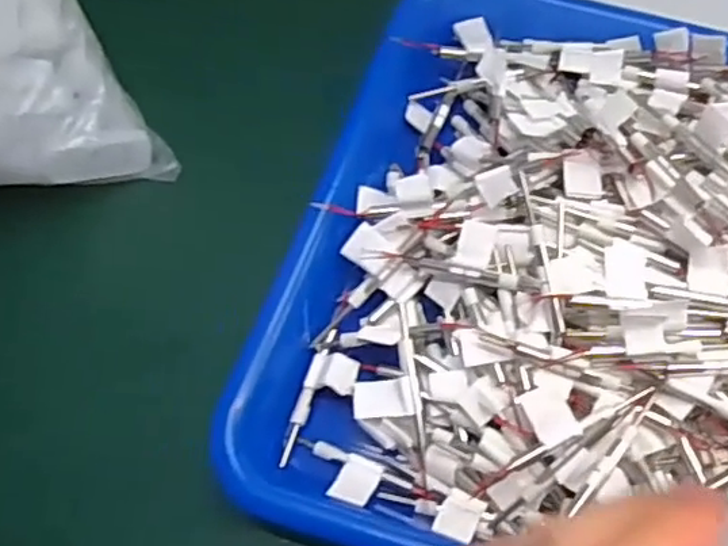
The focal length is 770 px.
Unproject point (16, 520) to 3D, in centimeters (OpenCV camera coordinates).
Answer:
(-24.3, 17.8, 59.1)

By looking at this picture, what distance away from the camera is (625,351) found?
0.836ft

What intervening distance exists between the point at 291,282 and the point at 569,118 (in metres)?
0.13

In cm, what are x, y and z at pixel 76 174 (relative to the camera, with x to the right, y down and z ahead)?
(-11.5, -4.0, 33.6)

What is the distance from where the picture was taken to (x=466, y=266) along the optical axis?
0.29m

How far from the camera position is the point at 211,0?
537 millimetres

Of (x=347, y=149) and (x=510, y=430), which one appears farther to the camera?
(x=347, y=149)

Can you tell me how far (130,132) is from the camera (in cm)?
34.1

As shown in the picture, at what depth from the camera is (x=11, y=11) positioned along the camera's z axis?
0.31 m

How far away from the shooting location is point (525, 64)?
0.34 meters

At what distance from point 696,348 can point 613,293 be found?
3.4cm

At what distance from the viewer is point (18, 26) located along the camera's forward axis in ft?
1.01

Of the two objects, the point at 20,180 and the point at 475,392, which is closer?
the point at 475,392

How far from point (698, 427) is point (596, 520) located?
0.388ft

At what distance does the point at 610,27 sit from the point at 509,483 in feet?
0.67

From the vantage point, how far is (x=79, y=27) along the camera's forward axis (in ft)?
1.10

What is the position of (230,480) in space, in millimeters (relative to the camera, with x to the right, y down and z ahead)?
(-43, 70, 269)

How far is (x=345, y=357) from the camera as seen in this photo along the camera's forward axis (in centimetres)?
29.7

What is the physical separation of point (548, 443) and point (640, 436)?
0.04m

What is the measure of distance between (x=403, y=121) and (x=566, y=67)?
0.07 metres
